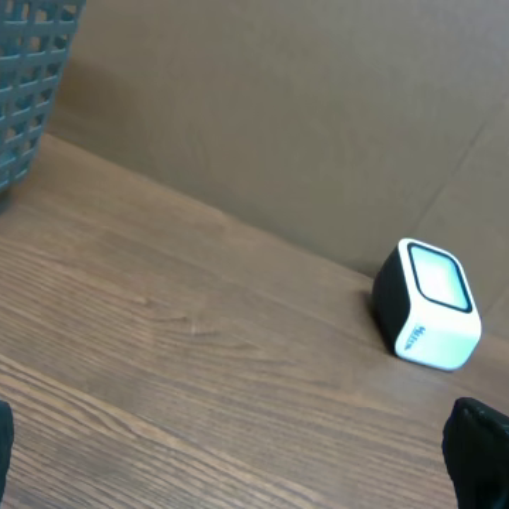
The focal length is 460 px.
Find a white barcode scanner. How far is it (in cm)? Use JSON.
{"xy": [424, 308], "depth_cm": 46.4}
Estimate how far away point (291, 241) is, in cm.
64.1
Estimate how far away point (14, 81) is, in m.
0.320
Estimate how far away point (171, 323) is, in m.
0.394
